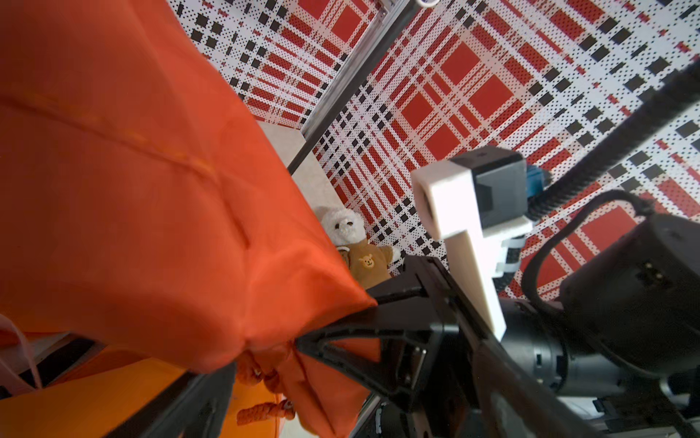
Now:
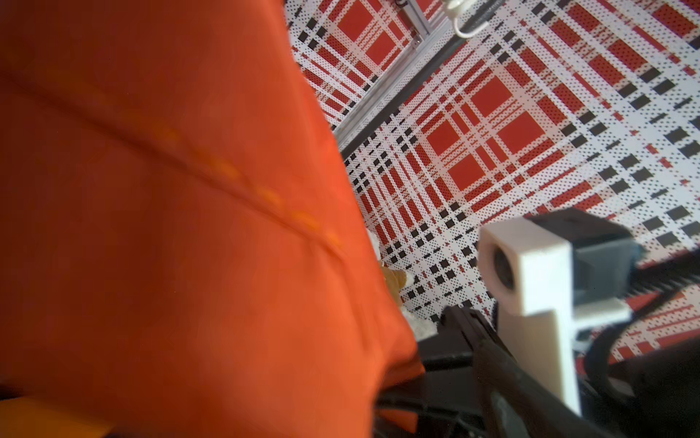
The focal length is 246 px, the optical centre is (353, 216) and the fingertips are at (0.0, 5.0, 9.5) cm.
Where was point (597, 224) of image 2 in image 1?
[500, 153]
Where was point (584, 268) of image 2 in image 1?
[487, 190]
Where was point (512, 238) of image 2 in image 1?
[427, 175]
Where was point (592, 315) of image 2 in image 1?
[500, 232]
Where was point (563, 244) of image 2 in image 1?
[465, 172]
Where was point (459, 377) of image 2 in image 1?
[407, 305]
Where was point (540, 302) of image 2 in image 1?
[452, 225]
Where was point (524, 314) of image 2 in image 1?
[442, 237]
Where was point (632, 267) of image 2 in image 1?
[538, 189]
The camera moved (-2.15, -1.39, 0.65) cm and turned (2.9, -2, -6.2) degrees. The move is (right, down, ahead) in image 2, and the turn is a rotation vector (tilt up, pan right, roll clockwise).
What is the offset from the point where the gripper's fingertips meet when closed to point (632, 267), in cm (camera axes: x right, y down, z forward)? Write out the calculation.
In image 1: (538, 189)
Lens distortion: small
Corrected for the turn = (538, 189) rotated by (-2.9, 2, 6.2) degrees = (553, 222)
Parallax in x = 553 - 632 = -79 px
Pixels from centre = 553 - 353 = 200 px
Depth = (focal length × move right - pixels from centre × move ahead) / parallax = (246 × (-2.15) - 200 × 0.65) / (-79) = (-528.9 - 130) / (-79) = -658.9 / (-79) = 8.3 cm
Right of the camera = (x - centre x) × depth / focal length = (632 - 353) × 8.3 / 246 = 9.4 cm
Down from the camera = (y - centre y) × depth / focal length = (267 - 216) × 8.3 / 246 = 1.7 cm
Offset = (right, down, depth) - fingertips = (9.4, 1.7, 8.3) - (0.0, 5.0, 9.5) = (9.4, -3.3, -1.2) cm
Would the fingertips close on that exact spot? no
